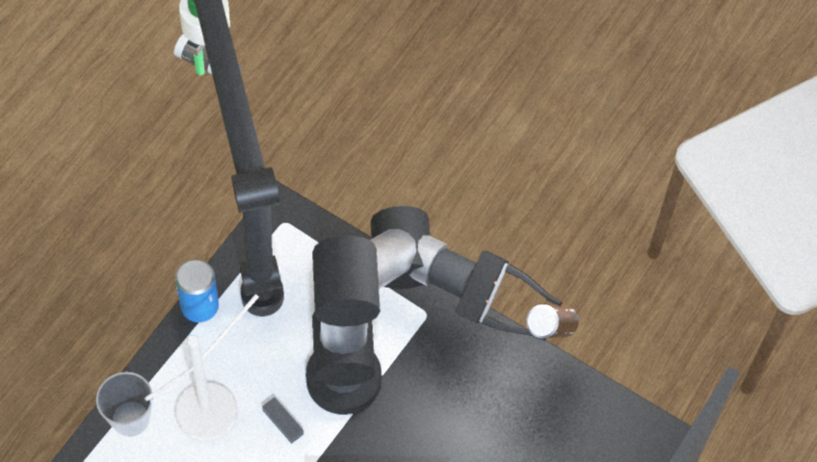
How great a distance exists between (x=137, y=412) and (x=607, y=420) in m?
0.79

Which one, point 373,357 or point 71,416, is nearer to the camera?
point 373,357

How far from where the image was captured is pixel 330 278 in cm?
279.3

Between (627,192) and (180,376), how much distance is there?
1679mm

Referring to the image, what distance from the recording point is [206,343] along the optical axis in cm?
321.1

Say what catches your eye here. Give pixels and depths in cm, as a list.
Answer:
- block [282,420]: 312.8 cm

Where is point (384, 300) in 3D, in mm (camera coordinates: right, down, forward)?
(-41, 122, 3257)

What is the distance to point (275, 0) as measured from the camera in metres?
4.56

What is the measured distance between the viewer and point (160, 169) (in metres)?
4.33

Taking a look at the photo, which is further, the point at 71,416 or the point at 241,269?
the point at 71,416

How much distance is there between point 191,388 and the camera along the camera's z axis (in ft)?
10.36

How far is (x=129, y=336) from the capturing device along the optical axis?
4.14 meters

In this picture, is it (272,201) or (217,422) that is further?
(217,422)

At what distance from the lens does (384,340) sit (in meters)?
3.22

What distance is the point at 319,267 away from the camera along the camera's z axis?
281.7cm

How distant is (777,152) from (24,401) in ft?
5.58

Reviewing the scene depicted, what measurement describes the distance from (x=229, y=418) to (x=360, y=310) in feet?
1.46

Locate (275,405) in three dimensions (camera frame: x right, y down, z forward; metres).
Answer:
(-0.225, 0.295, 3.140)
